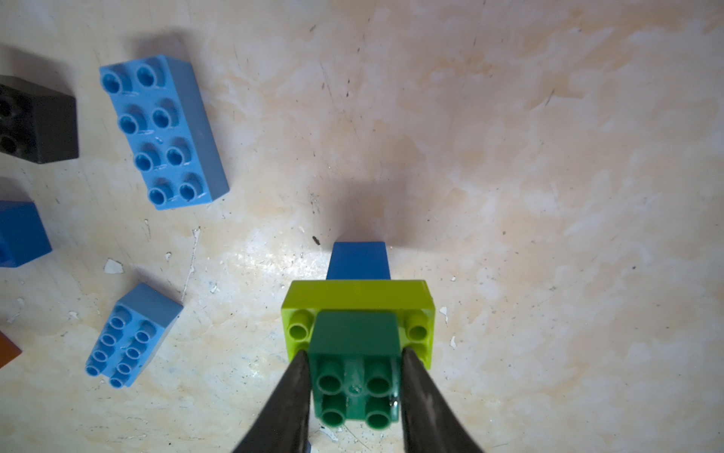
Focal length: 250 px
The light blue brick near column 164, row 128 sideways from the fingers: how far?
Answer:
8.8 cm left.
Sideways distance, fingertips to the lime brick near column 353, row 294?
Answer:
0.1 cm left.
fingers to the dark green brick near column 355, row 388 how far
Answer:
1.3 cm.
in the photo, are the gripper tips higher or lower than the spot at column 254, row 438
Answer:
Higher.
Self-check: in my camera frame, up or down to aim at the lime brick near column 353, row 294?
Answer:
Up.
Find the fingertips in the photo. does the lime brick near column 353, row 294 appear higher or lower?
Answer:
Higher.
